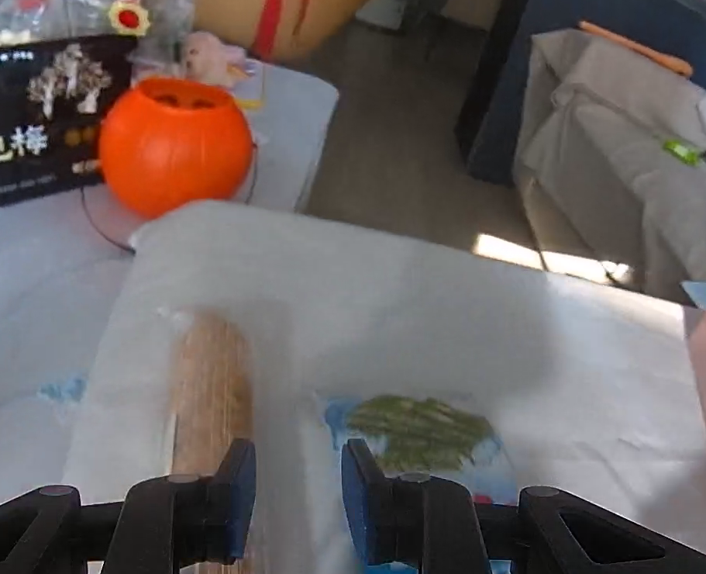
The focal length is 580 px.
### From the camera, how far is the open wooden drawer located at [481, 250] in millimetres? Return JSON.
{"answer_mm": null}

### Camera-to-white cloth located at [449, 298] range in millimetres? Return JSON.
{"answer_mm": 378}

